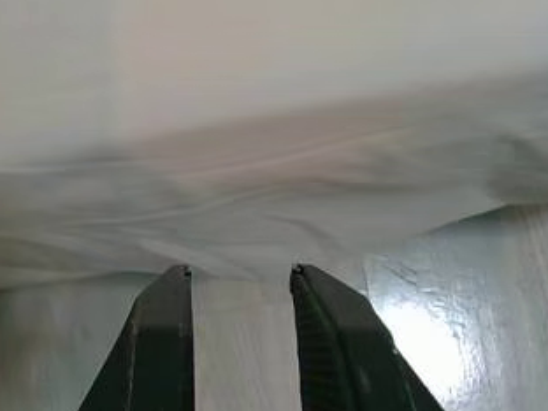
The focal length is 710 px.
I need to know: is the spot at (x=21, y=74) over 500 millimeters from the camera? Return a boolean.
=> false
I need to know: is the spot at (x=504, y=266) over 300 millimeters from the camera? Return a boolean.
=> true
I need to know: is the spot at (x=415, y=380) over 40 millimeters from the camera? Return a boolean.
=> true
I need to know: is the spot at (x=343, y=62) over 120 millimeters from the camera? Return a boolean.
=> true
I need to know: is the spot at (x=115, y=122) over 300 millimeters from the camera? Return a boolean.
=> false
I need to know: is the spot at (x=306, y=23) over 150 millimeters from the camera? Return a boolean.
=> true
